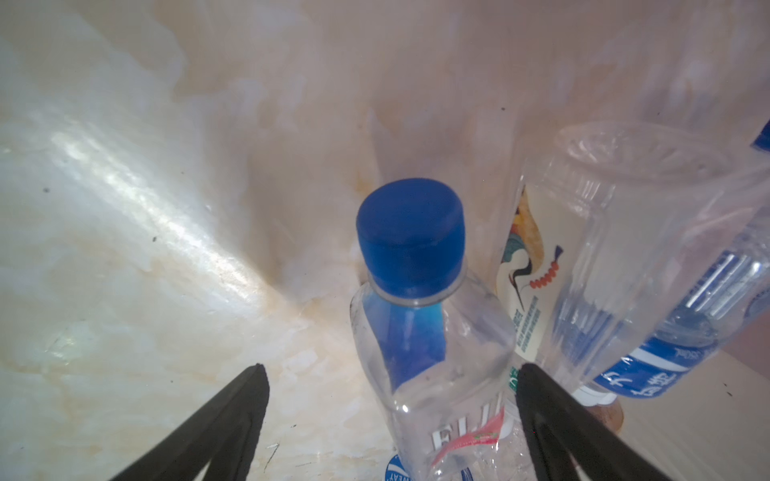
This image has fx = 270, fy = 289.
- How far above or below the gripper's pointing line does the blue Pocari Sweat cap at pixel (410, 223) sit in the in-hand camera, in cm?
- up: 5.8cm
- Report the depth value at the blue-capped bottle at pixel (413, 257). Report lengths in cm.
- approx. 6.8cm
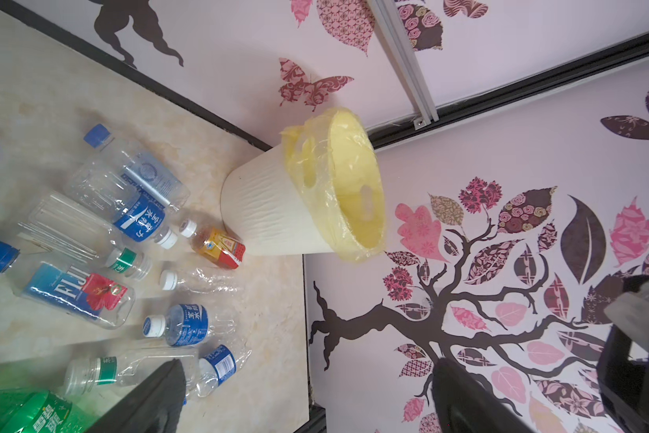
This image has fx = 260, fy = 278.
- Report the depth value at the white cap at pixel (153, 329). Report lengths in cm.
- approx. 40.7cm
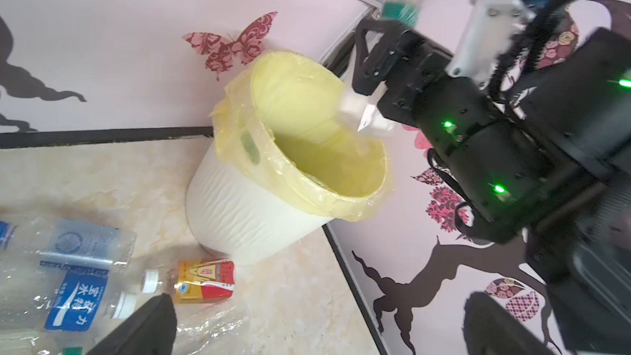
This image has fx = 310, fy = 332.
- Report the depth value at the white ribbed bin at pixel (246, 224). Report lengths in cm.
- approx. 47.0cm
